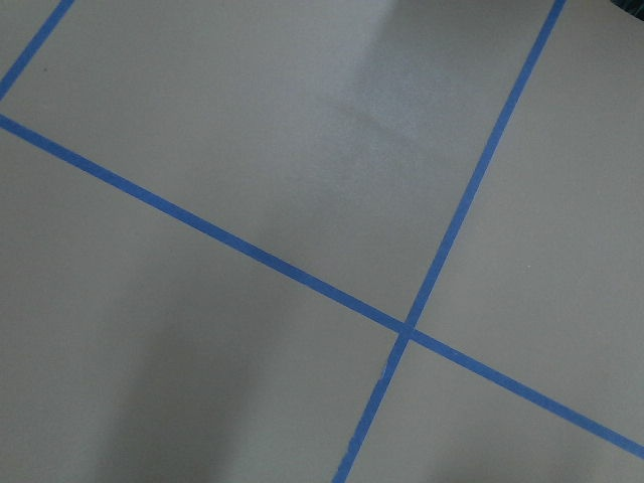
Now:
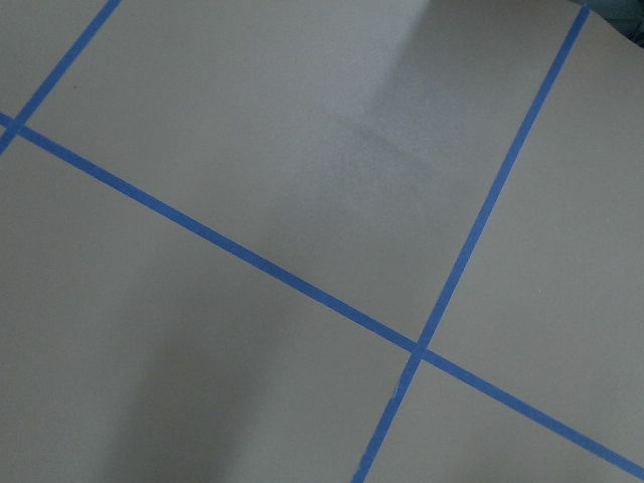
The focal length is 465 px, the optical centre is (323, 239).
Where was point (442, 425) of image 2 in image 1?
[431, 405]
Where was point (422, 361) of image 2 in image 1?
[409, 341]
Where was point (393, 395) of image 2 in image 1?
[381, 377]
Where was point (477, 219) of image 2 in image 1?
[464, 196]
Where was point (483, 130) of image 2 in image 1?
[469, 103]
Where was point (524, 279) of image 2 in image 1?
[513, 255]
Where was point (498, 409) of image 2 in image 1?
[488, 387]
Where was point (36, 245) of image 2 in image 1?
[11, 234]
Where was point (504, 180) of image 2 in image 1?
[491, 155]
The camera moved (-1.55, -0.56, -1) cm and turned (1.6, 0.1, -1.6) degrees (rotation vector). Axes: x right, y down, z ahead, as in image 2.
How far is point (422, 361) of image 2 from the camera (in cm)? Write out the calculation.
Match in image 1: (409, 341)
Lens distortion: small
Without the rotation = (409, 341) rotated by (-1.6, -0.1, 1.6) degrees = (406, 357)
Shift in x = 406 - 422 = -16 px
Pixels from centre = 406 - 323 = 83 px
Depth = (focal length * move right - pixels from centre * move ahead) / shift = (465 * (-1.55) - 83 * (-1)) / (-16) = (-720.75 - (-83)) / (-16) = -637.75 / (-16) = 39.9 cm
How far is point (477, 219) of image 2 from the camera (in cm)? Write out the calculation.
Match in image 1: (464, 196)
Lens distortion: small
Without the rotation = (464, 196) rotated by (-1.6, -0.1, 1.6) degrees = (464, 213)
Shift in x = 464 - 477 = -13 px
Pixels from centre = 464 - 323 = 141 px
Depth = (focal length * move right - pixels from centre * move ahead) / shift = (465 * (-1.55) - 141 * (-1)) / (-13) = (-720.75 - (-141)) / (-13) = -579.75 / (-13) = 44.6 cm
